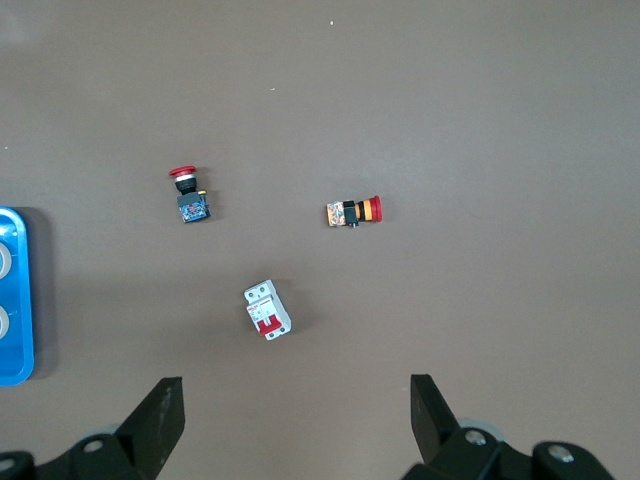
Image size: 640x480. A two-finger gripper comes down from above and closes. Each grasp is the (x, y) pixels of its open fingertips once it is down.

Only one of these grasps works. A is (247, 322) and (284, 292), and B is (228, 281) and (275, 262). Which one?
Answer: A

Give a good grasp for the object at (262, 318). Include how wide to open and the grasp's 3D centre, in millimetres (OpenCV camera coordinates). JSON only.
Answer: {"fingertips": [[249, 319], [285, 301]], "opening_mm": 57, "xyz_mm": [-77, 98, 548]}

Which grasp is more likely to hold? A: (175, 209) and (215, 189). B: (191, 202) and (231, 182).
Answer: A

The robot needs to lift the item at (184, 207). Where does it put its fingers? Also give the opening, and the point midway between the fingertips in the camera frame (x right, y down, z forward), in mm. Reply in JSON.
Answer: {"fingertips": [[174, 199], [213, 189]], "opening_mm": 60, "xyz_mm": [-188, -70, 568]}

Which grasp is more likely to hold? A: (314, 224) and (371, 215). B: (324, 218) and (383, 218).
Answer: B

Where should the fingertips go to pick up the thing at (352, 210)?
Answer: [[350, 193], [356, 232]]

